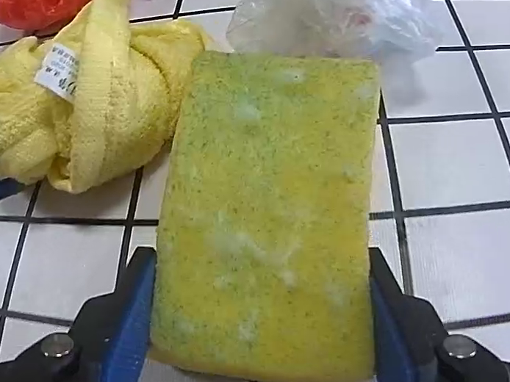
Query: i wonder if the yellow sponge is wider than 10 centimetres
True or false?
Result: False.
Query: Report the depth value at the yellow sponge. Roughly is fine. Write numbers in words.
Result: Eleven centimetres.
